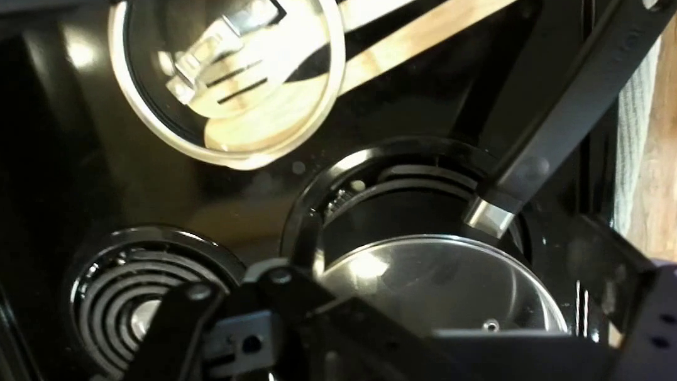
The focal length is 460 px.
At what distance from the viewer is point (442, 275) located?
31.1cm

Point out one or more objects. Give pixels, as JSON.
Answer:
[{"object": "glass lid", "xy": [442, 284]}]

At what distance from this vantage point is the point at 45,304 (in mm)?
442

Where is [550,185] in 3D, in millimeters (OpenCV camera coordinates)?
(178, -4, 378)

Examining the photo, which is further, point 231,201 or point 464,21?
point 231,201

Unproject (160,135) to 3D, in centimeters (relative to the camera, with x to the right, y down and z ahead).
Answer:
(-13.9, -4.3, 37.1)

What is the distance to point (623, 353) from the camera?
78 mm

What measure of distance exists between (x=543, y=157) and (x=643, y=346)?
212mm

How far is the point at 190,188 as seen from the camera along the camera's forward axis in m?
0.398

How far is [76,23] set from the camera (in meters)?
0.359

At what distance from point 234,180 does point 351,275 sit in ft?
0.464

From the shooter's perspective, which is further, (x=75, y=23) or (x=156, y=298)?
(x=156, y=298)

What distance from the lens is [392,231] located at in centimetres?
31.7

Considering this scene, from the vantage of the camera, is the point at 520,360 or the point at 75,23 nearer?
the point at 520,360

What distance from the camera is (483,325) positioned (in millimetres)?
321

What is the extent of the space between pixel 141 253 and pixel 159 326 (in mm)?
340

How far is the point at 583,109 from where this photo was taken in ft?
0.847

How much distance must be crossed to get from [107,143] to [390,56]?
0.240m
